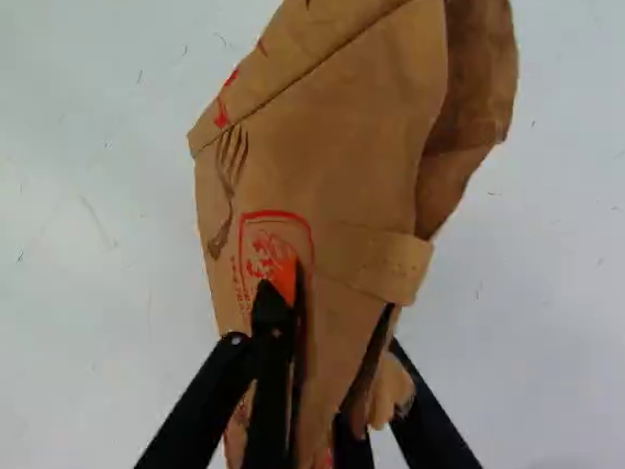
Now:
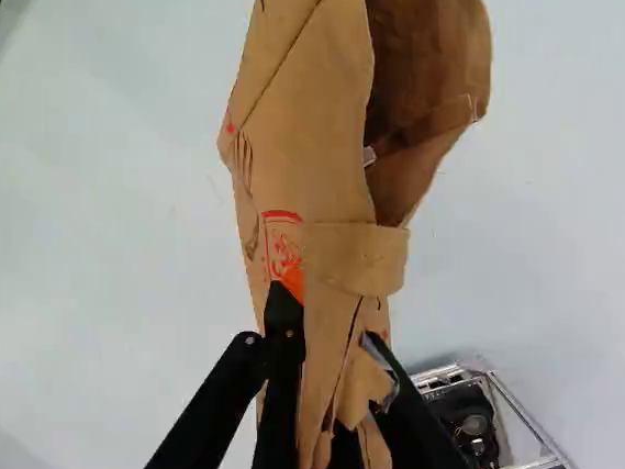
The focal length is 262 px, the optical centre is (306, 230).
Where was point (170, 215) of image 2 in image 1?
[17, 271]
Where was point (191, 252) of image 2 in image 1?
[56, 336]
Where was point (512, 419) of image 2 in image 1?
out of view
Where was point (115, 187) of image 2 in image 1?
out of view
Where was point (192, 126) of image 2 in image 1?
[54, 113]
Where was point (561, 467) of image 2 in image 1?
out of view
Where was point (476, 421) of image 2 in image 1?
out of view
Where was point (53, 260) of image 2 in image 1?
out of view
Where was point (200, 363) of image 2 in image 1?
out of view
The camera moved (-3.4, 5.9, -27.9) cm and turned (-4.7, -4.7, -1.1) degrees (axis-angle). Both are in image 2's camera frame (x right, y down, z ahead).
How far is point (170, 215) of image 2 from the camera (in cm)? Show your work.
Match in image 1: (17, 271)
Lens distortion: too large to triangulate
Depth ≈ 68.3 cm
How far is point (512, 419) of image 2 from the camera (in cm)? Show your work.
Match in image 1: out of view, so can't triangulate
Depth ≈ 70.1 cm
